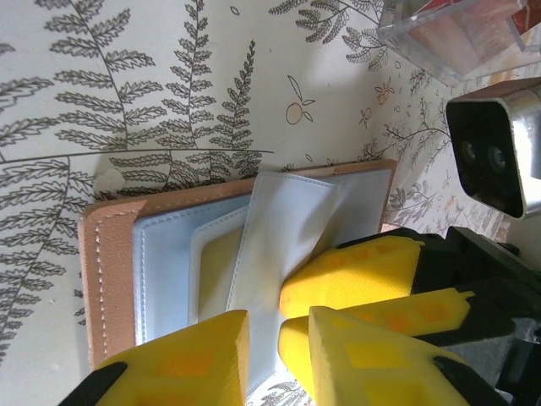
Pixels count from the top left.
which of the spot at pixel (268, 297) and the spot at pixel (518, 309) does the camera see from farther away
spot at pixel (268, 297)
